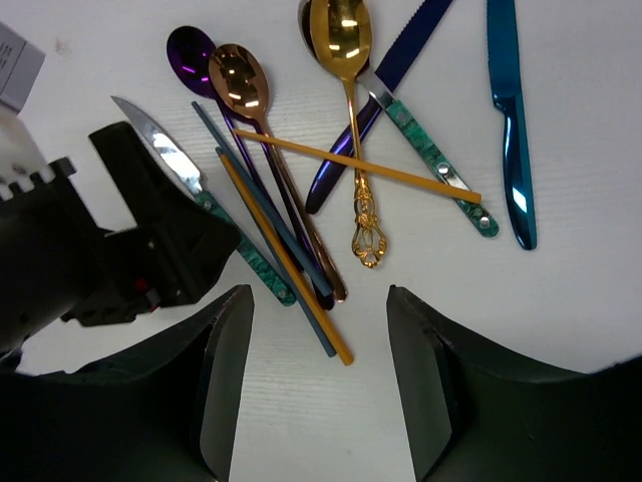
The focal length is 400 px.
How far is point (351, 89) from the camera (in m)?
0.283
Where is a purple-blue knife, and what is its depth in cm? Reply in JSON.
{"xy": [417, 30], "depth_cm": 27.6}
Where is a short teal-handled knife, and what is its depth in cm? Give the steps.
Position in the image: (188, 173)
Edge pixels: (127, 100), (294, 302)
Span in pixels = √((294 - 127)² + (302 - 100)²) = 262 px
True span ≈ 22.0 cm
Depth = focal length × true span / span in pixels = 400 × 22.0 / 262 = 33.6 cm
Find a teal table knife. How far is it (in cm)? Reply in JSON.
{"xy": [439, 166], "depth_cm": 26.9}
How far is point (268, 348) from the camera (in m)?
0.311
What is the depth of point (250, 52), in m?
0.306
